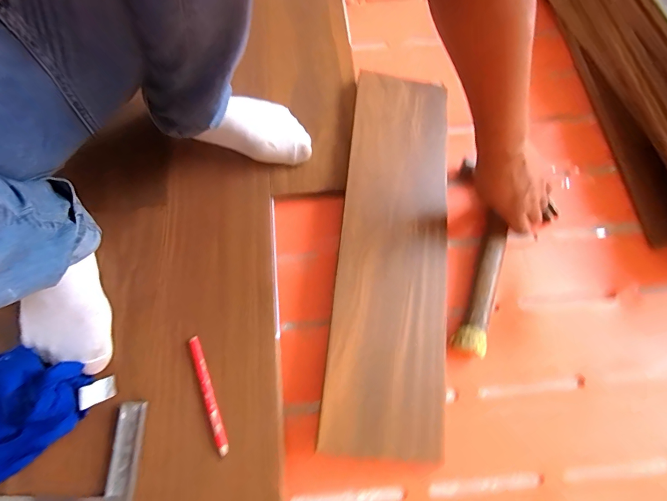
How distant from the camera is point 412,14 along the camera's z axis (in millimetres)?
710

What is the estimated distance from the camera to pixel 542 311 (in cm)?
49.7

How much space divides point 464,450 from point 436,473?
44mm

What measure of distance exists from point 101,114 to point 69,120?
8.3 centimetres

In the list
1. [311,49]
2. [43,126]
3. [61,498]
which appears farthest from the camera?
[311,49]

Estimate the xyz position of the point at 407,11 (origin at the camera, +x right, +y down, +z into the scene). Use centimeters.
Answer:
(14.4, -46.6, 71.4)

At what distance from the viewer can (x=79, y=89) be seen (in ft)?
1.27

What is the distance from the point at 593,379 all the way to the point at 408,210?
0.32m

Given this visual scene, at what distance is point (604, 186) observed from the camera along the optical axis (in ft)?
1.89

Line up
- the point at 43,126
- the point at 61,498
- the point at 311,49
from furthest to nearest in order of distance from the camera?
the point at 311,49 > the point at 61,498 > the point at 43,126

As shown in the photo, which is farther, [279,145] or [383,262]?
[279,145]

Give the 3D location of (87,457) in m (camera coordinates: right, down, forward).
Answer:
(-0.284, 0.239, 0.423)

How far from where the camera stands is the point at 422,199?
0.54 meters

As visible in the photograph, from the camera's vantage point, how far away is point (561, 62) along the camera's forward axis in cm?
66.7

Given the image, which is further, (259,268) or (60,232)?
(259,268)

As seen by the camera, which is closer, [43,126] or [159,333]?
[43,126]

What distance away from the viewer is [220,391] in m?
0.45

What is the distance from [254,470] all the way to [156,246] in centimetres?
32.4

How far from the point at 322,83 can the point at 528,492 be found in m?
0.65

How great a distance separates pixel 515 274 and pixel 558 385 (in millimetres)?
150

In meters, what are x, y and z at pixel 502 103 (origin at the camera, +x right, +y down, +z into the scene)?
(0.177, -0.154, 0.384)

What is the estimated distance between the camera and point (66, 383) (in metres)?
0.42

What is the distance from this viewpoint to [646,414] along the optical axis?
45.0 cm
